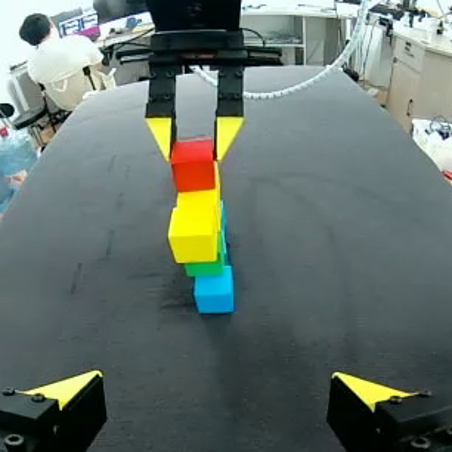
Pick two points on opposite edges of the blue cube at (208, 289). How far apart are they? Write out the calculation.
Physical size ≈ 3.0 cm
Edge pixels: (195, 289), (232, 289)
Apparent size = 232 - 195 = 37 px
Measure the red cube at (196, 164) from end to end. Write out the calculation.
Physical size ≈ 3.1 cm
Edge pixels: (172, 167), (215, 163)
Apparent size = sqrt((215 - 172)^2 + (167 - 163)^2) = 43 px
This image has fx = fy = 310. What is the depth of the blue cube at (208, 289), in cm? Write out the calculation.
Distance = focal length * physical size / apparent size = 310 * 3.0 / 37 = 25.1 cm
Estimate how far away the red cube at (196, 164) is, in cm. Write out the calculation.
Distance = focal length * physical size / apparent size = 310 * 3.1 / 43 = 22.3 cm
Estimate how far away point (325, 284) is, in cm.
27.5
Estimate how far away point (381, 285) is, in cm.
26.6
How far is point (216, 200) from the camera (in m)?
0.231
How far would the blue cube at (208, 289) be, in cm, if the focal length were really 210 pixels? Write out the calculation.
Distance = focal length * physical size / apparent size = 210 * 3.0 / 37 = 17.0 cm
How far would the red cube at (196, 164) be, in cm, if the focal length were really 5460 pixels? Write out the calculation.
Distance = focal length * physical size / apparent size = 5460 * 3.1 / 43 = 393.6 cm
